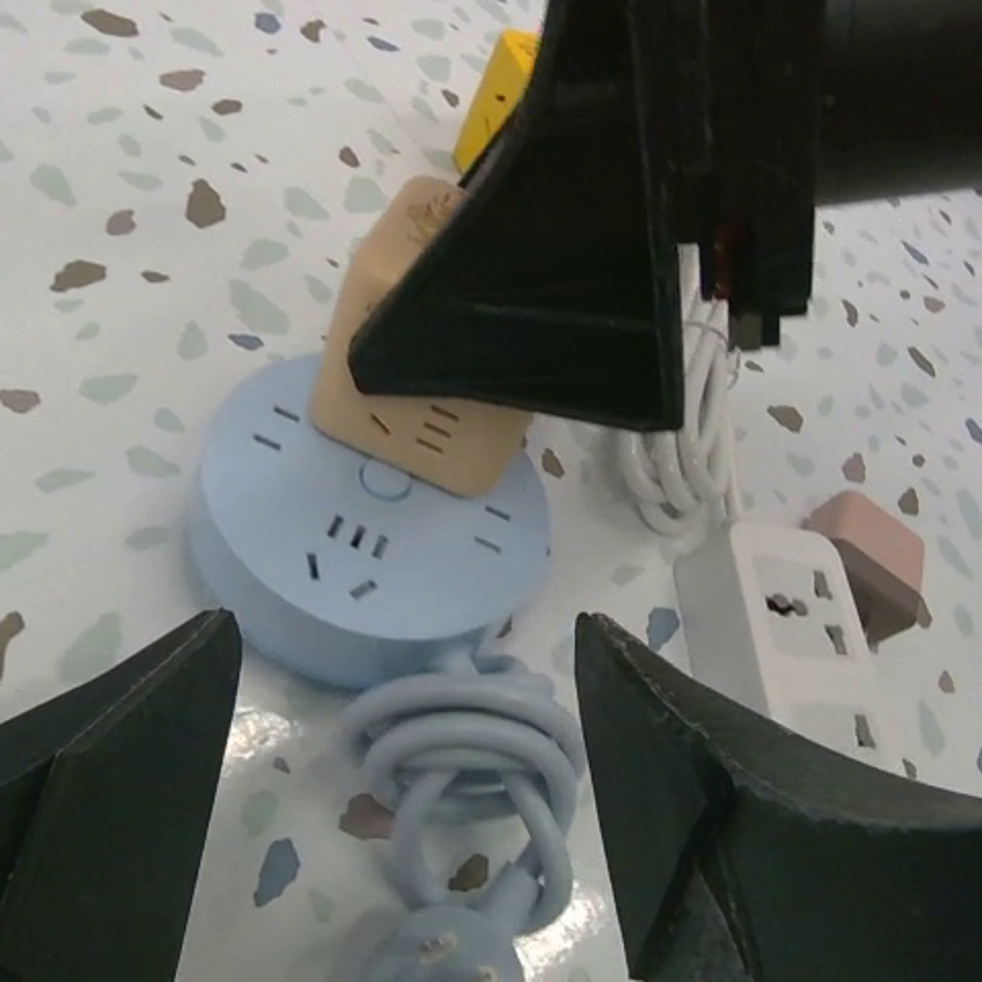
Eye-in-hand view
tool tip to the yellow cube: 26.0 cm.
required lateral move for the plug: Right.
Euclidean distance to the white power strip from fingertips: 16.1 cm.
Euclidean distance to the round blue socket hub from fingertips: 5.7 cm.
remaining TCP advance to the plug: 9.4 cm.
